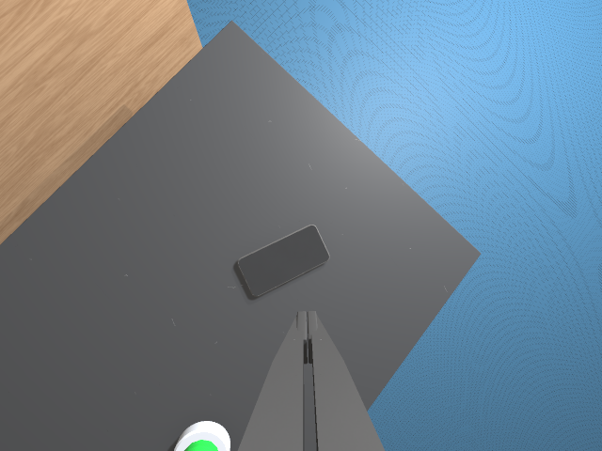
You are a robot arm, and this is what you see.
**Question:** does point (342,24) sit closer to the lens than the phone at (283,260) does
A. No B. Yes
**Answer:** A.

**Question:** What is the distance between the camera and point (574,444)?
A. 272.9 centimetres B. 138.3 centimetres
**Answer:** B.

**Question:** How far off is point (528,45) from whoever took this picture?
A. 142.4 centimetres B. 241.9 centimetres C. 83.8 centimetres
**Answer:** A.

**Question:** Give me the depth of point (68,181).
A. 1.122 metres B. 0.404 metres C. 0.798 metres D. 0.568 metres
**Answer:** B.

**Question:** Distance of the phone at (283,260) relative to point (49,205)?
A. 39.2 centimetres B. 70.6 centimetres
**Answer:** A.

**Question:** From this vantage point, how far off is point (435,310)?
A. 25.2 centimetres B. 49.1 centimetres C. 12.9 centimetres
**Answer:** B.

